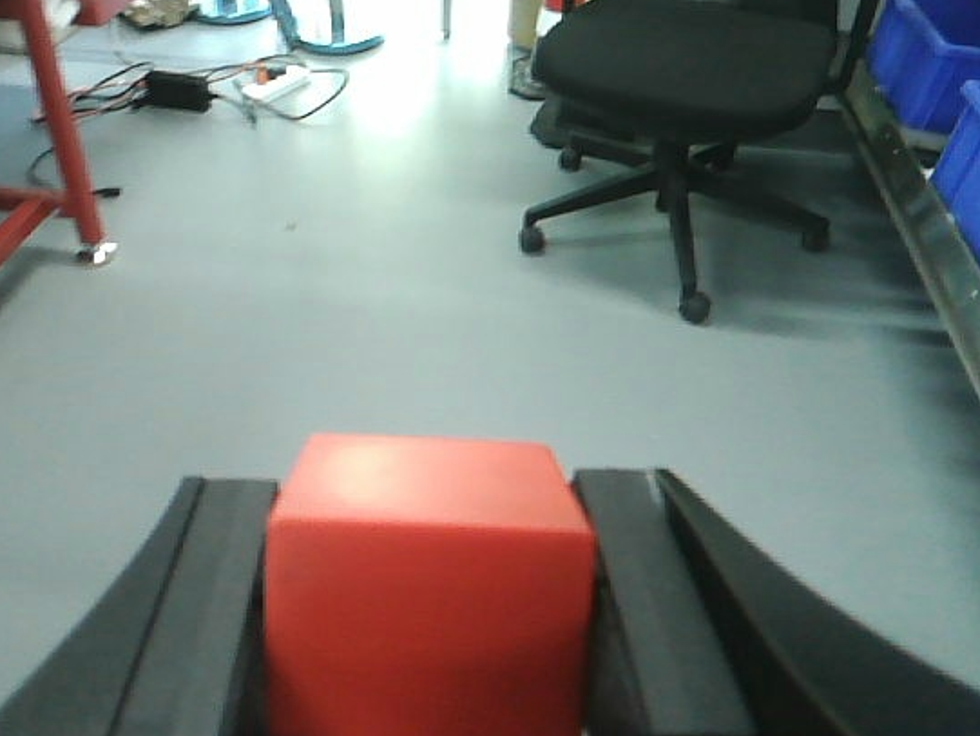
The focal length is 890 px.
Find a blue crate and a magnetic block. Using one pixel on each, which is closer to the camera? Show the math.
Blue crate: pixel (931, 46), depth ≈ 150.2 cm
Magnetic block: pixel (433, 562), depth ≈ 8.8 cm
Compare the depths: 8.8 < 150.2
Closer: magnetic block
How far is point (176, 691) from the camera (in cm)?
7.4
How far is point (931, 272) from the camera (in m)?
1.332
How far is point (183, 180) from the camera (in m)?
2.154
